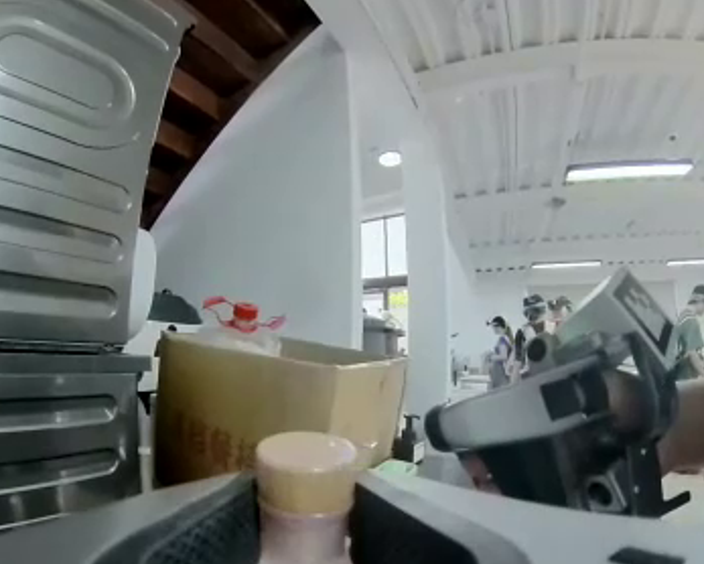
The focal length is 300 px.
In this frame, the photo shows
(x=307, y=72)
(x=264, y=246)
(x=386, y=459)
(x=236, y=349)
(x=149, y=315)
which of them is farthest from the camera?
(x=307, y=72)

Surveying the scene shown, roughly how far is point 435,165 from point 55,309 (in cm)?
217.1

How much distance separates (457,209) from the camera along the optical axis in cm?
381.7

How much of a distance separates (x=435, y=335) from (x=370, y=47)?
63.93 inches

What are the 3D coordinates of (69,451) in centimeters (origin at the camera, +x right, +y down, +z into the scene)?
(-42.7, 24.9, 30.2)

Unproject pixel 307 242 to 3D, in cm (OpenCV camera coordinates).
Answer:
(-18.7, -17.1, 130.0)

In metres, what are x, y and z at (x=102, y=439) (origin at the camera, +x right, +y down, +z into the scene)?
(-0.403, 0.248, 0.355)

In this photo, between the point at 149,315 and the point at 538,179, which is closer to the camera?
the point at 149,315

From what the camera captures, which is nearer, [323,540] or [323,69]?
[323,540]

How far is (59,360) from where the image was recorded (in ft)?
1.053

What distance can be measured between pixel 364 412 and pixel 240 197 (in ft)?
4.327

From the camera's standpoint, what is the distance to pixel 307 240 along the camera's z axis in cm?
130.2

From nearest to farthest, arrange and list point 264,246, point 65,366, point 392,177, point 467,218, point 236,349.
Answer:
point 65,366
point 236,349
point 264,246
point 392,177
point 467,218

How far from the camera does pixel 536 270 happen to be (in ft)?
17.547

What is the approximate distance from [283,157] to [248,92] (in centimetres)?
43.8

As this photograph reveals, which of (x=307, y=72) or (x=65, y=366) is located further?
(x=307, y=72)

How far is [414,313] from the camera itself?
75.43 inches

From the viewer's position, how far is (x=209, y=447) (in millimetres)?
587

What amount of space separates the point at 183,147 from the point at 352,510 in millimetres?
1892

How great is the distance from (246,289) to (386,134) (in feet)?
5.003

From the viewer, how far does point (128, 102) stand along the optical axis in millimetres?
459

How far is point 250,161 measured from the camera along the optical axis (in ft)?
5.127

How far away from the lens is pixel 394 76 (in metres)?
1.618
